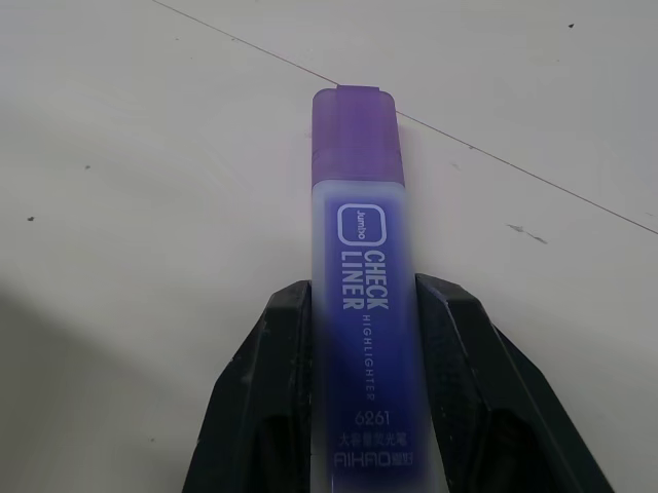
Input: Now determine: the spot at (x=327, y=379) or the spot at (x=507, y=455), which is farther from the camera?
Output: the spot at (x=327, y=379)
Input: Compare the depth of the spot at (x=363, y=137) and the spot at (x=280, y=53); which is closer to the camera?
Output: the spot at (x=363, y=137)
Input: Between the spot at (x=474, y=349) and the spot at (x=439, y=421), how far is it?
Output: 0.018 meters
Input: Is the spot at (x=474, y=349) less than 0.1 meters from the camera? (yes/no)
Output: yes
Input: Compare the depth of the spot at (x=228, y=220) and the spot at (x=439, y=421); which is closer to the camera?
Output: the spot at (x=439, y=421)
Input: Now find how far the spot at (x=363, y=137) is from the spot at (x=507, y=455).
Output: 0.079 meters
